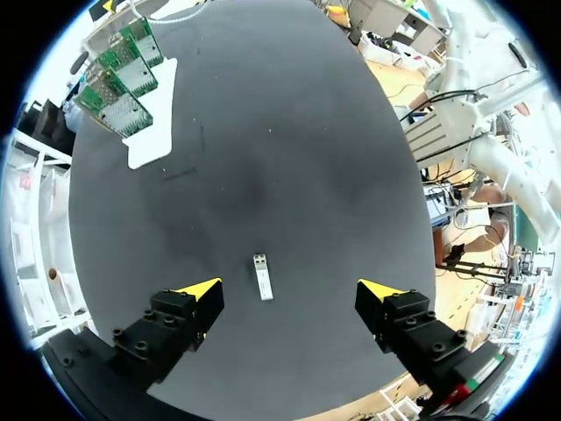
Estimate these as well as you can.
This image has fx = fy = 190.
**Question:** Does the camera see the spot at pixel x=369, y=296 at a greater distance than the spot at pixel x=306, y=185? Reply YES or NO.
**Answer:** NO

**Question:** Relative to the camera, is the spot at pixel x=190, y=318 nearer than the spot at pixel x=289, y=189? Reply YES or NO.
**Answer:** YES

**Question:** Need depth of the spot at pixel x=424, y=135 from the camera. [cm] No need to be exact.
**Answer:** Roughly 49 centimeters from the viewpoint.

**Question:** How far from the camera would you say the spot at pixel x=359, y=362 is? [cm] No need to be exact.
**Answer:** Estimated at 21 centimeters.

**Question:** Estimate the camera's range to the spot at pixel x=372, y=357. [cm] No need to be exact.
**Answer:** About 22 centimeters from the camera.

